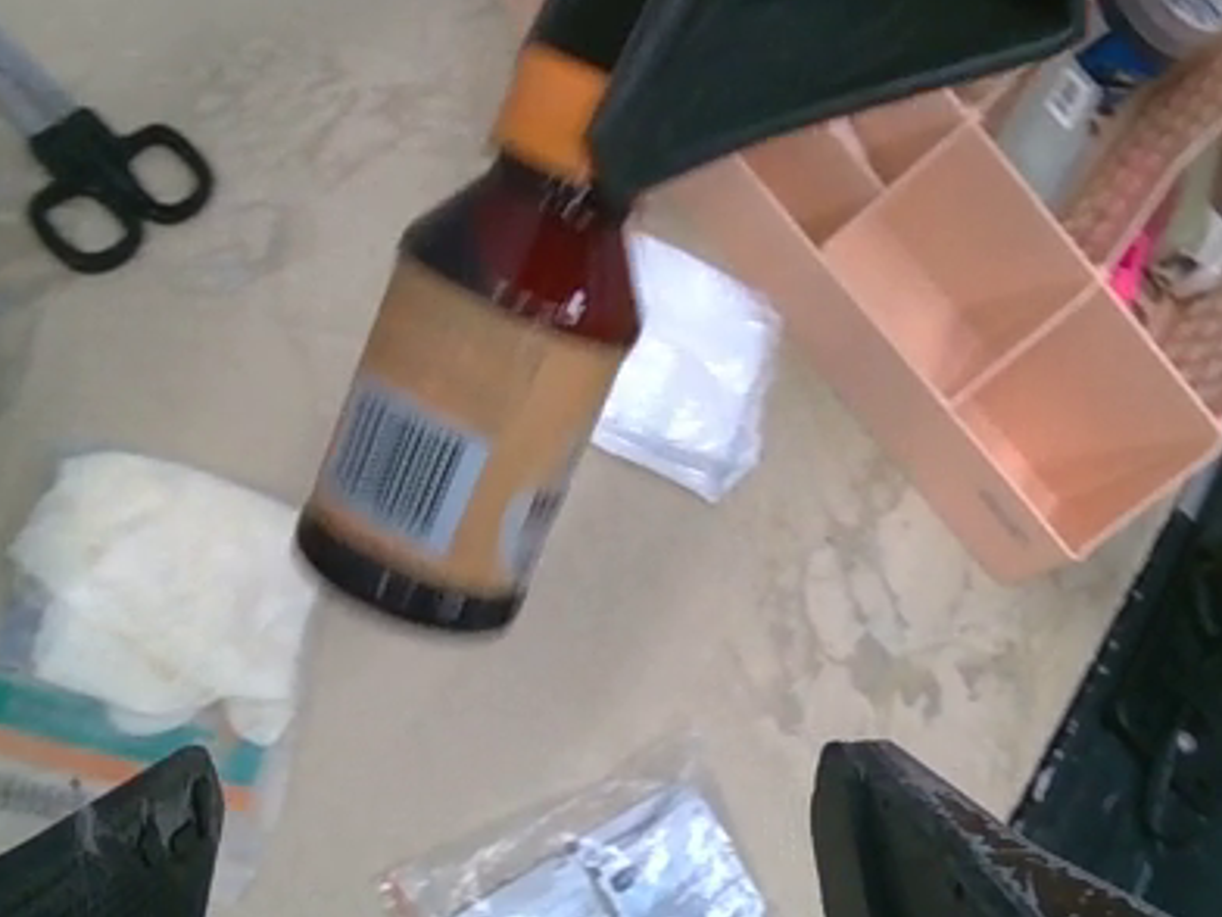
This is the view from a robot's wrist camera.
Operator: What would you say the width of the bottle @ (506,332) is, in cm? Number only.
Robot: 3.9
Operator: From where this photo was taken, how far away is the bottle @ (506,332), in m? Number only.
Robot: 0.218
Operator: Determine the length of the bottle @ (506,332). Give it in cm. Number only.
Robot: 8.7
